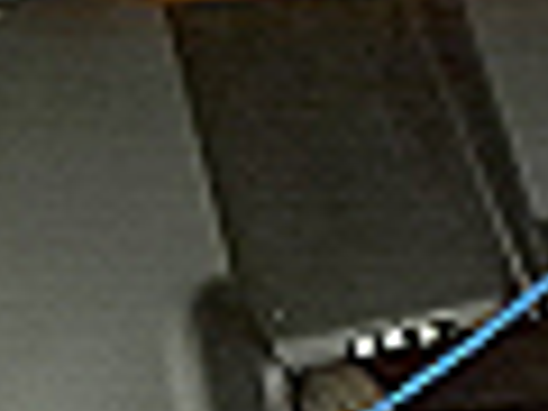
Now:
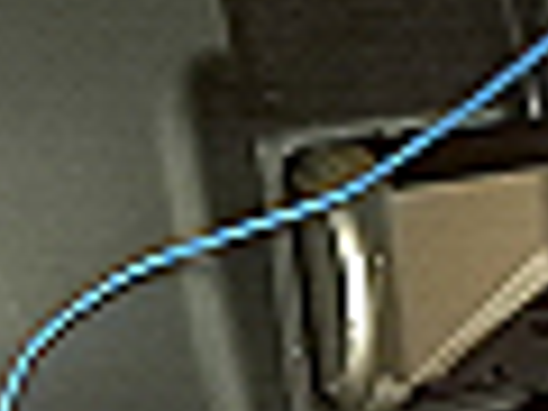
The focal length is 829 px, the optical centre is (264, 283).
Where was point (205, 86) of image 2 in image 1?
[211, 315]
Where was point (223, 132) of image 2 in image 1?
[230, 353]
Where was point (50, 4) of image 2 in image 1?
[60, 248]
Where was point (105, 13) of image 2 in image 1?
[111, 251]
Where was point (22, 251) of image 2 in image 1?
out of view
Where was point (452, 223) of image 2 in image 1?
out of view
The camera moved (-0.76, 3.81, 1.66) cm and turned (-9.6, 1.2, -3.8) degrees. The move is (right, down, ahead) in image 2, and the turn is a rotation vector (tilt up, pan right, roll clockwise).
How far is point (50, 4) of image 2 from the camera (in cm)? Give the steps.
Match in image 1: (60, 248)
Lens distortion: small
Without the rotation = (60, 248) rotated by (9.6, -1.2, 3.8) degrees = (44, 91)
Disparity in y = 91 − 4 = 87 px
Pixels from centre = 91 − 283 = -192 px
Depth = (focal length × move down − pixels from centre × move ahead) ÷ disparity = (829 × 3.81 − (-192) × 1.66) ÷ 87 = (3158.49 − (-318.72)) ÷ 87 = 3477.21 ÷ 87 = 40.0 cm
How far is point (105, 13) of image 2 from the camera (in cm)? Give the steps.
Match in image 1: (111, 251)
Lens distortion: small
Without the rotation = (111, 251) rotated by (9.6, -1.2, 3.8) degrees = (97, 98)
Disparity in y = 98 − 13 = 85 px
Pixels from centre = 98 − 283 = -185 px
Depth = (focal length × move down − pixels from centre × move ahead) ÷ disparity = (829 × 3.81 − (-185) × 1.66) ÷ 85 = (3158.49 − (-307.1)) ÷ 85 = 3465.59 ÷ 85 = 40.8 cm
